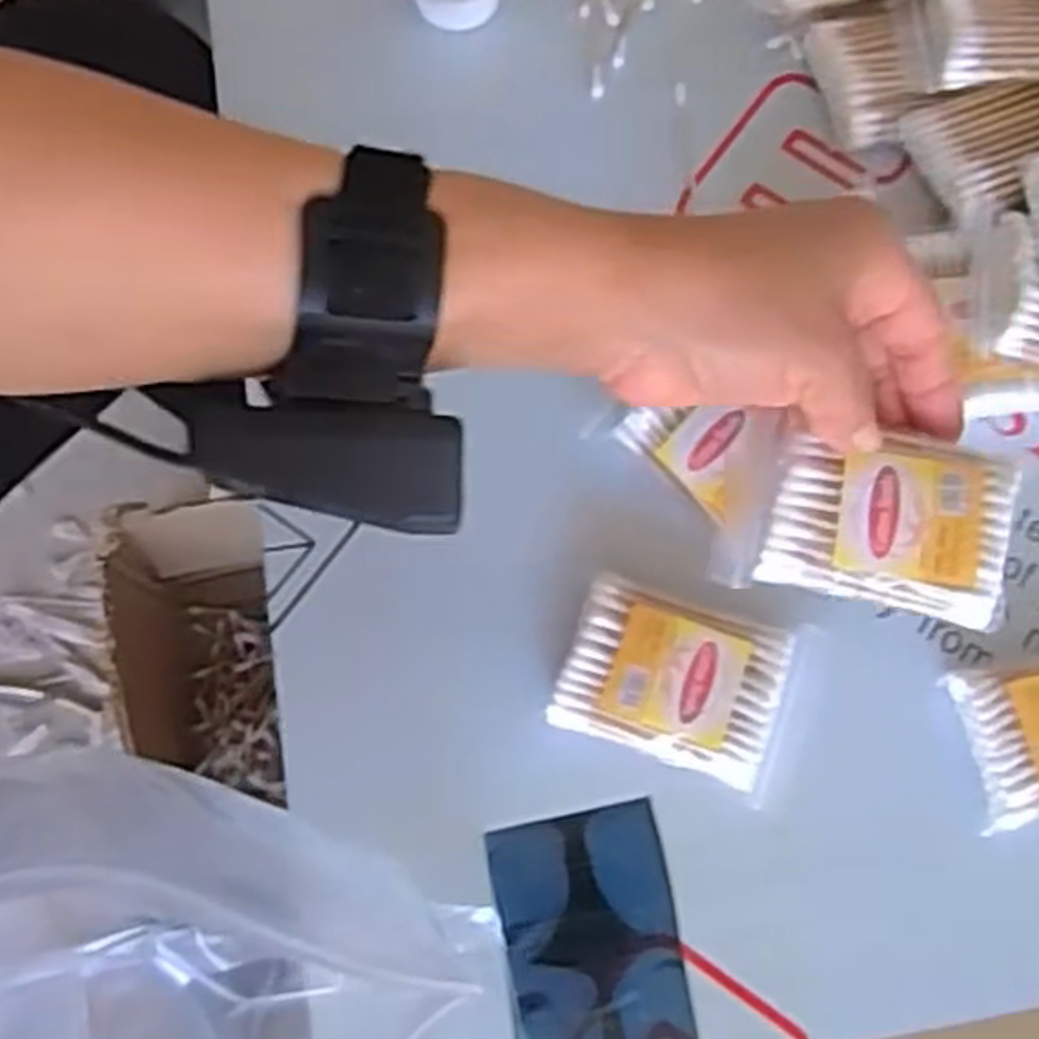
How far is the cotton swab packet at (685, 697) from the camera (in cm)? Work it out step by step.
Edge pixels: (569, 649), (778, 718)
Real size ≈ 7.8 cm
Size in pixels = sqrt((778 - 569)^2 + (718 - 649)^2) = 220 px
Focal length ≈ 1200 px
Depth = focal length * real size / size in pixels = 1200 * 7.8 / 220 = 42.5 cm
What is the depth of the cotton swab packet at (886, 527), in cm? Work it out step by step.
Edge pixels: (742, 500), (1009, 554)
Real size ≈ 8.5 cm
Size in pixels = sqrt((1009 - 742)^2 + (554 - 500)^2) = 272 px
Depth = focal length * real size / size in pixels = 1200 * 8.5 / 272 = 37.5 cm
